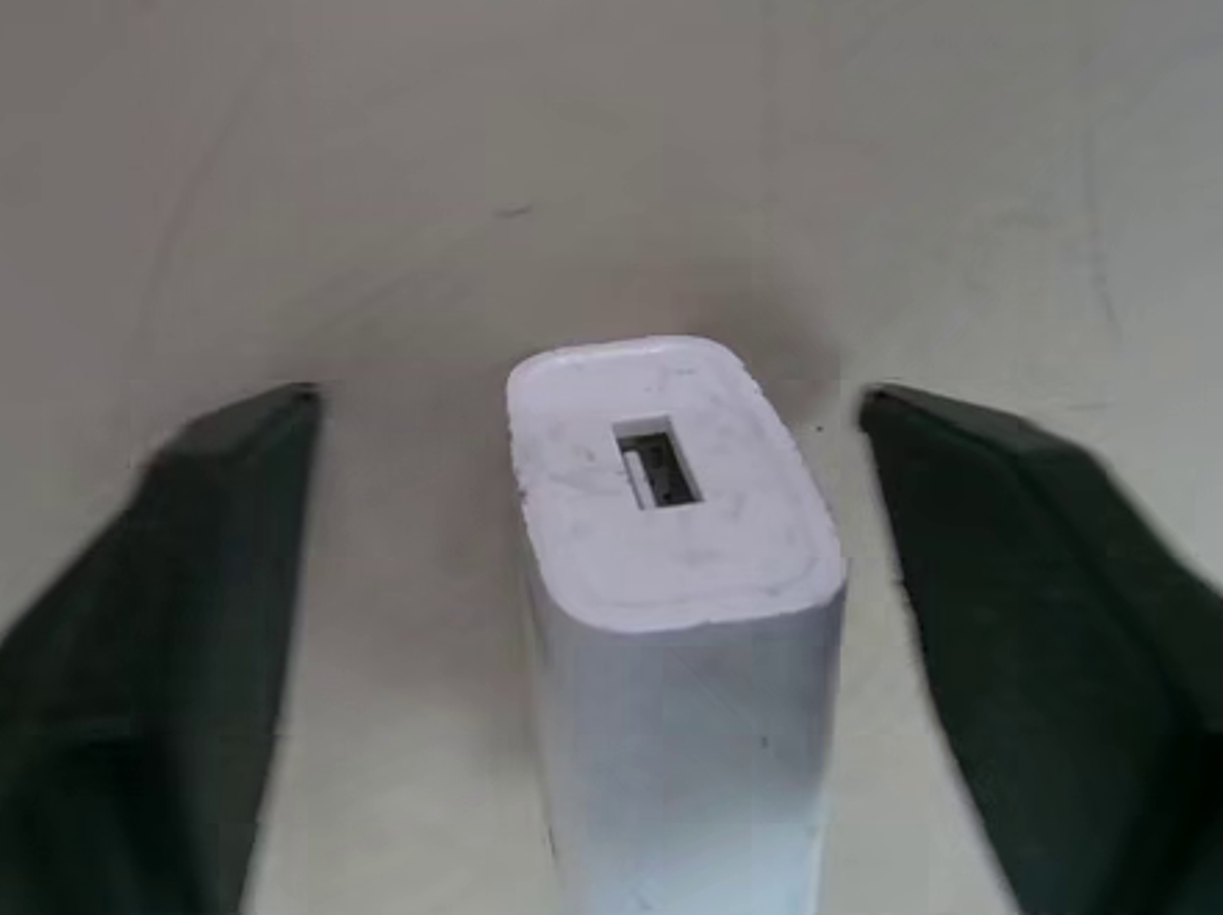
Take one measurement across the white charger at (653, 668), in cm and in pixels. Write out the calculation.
Actual span ≈ 2.4 cm
Edges: (535, 681), (839, 650)
Span in pixels = √((839 - 535)² + (681 - 650)²) = 306 px
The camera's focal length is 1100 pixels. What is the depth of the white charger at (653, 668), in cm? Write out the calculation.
Depth = focal length · actual span / span in pixels = 1100 · 2.4 / 306 = 8.6 cm
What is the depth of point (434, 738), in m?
0.11
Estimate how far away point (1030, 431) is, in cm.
8.5
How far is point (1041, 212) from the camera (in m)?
0.10
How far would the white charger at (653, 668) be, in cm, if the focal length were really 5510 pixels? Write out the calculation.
Depth = focal length · actual span / span in pixels = 5510 · 2.4 / 306 = 43.2 cm
